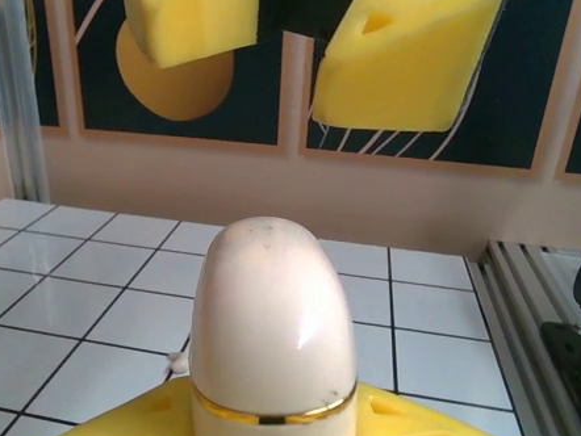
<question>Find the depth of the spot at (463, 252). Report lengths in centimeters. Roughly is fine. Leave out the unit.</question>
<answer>79</answer>
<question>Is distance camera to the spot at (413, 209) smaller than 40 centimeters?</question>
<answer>nope</answer>
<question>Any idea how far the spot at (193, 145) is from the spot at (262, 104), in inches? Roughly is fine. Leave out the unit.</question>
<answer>5</answer>
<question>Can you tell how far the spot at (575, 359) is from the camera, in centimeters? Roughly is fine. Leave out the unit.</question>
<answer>51</answer>
